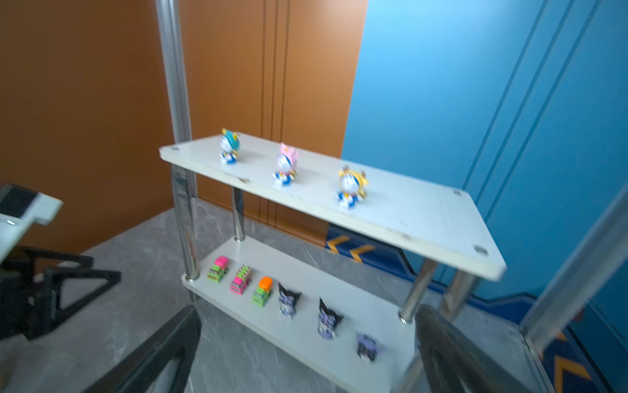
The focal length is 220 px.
<question>Depth of point (391, 67) from the viewer in metres? No need to be exact. Format: JSON</question>
<answer>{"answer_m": 0.52}</answer>
<question>How much distance separates the camera from point (270, 236) in metres? No need to be exact. Format: JSON</question>
<answer>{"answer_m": 0.77}</answer>
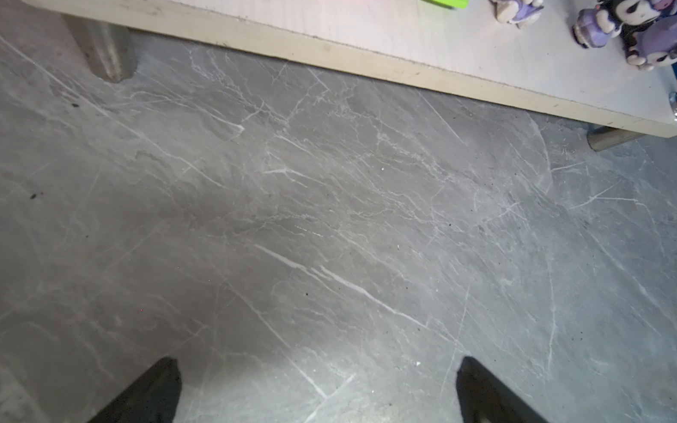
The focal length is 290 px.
<question>Depth of point (353, 103) from the viewer in metres? No need to be exact. Format: JSON</question>
<answer>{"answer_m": 0.21}</answer>
<question>How much distance separates the camera from point (481, 387) in metres? No need to be exact. Format: JSON</question>
<answer>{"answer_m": 0.09}</answer>
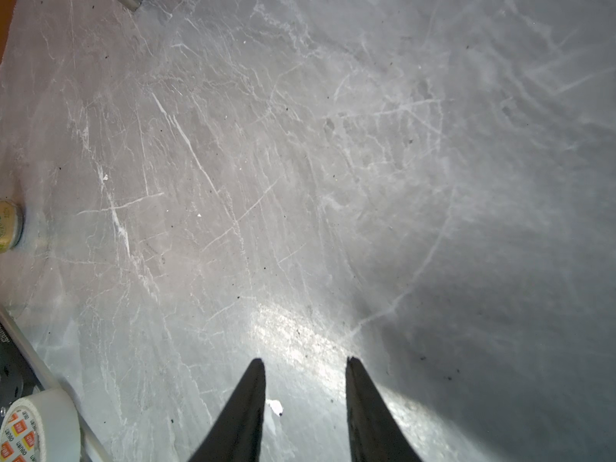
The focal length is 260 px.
<question>Depth of point (469, 442) from the viewer in metres? No need to be exact. Format: JSON</question>
<answer>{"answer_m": 0.11}</answer>
<question>How much distance separates the camera from point (251, 394) in metres? No need to be exact. Format: JSON</question>
<answer>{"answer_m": 0.08}</answer>
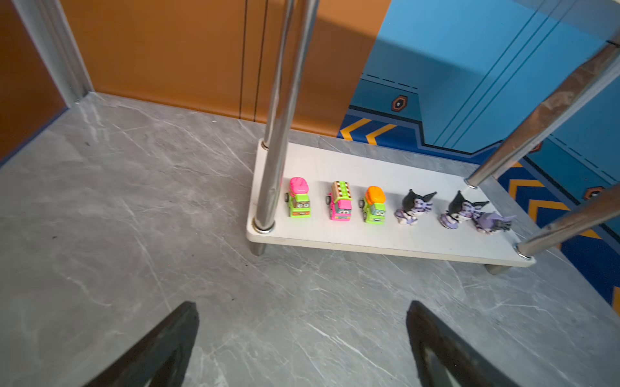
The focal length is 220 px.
<question>Depth of point (76, 177) from the viewer in metres? No need to be exact. Format: JSON</question>
<answer>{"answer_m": 0.33}</answer>
<question>How much distance separates the camera from point (301, 218) in metres? No need to be exact. Format: JSON</question>
<answer>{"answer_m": 0.31}</answer>
